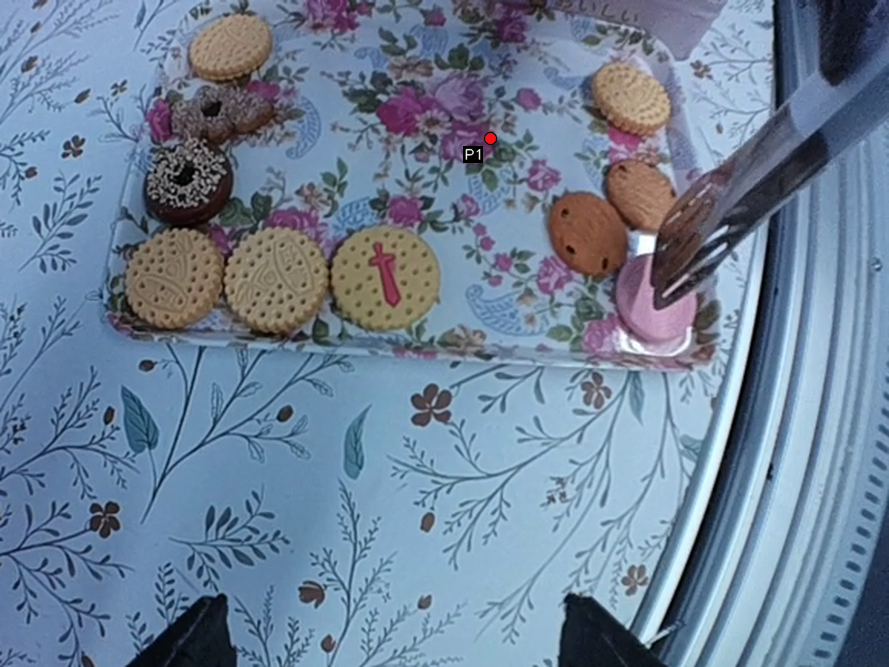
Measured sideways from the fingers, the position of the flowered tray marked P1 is 1.9 in to the right.
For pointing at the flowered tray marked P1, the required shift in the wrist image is up.
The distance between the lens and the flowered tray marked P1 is 9.7 in.
